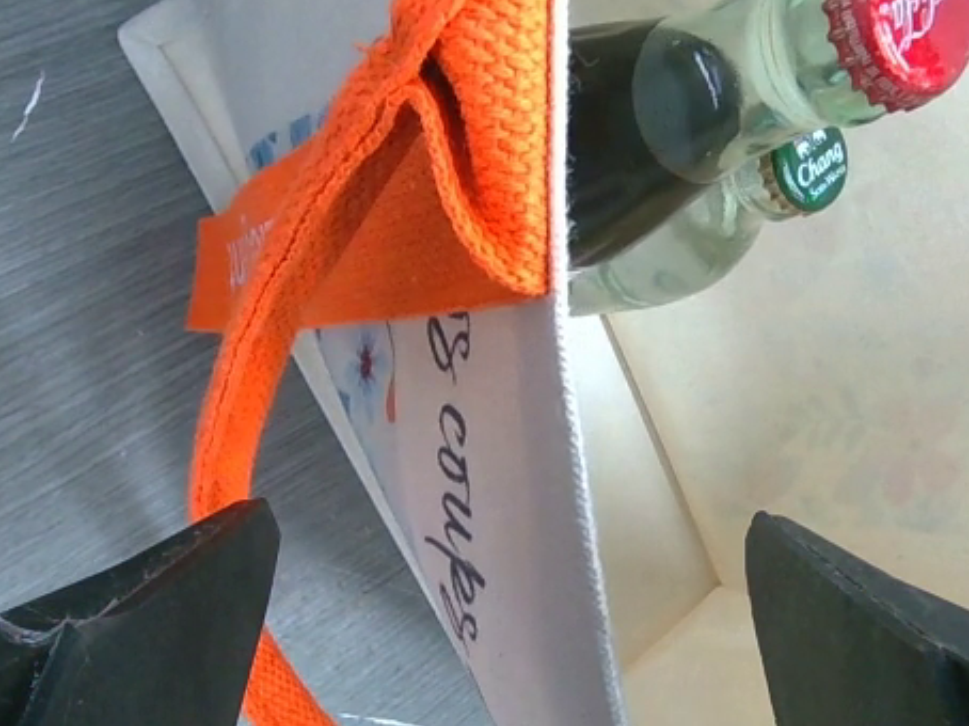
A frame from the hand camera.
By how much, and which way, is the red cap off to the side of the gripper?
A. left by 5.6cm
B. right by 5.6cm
B
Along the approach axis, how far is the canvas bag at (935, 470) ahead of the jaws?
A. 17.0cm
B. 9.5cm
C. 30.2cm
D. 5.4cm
B
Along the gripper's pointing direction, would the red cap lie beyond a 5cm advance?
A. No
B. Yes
A
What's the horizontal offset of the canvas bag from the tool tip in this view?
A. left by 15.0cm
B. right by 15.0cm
B
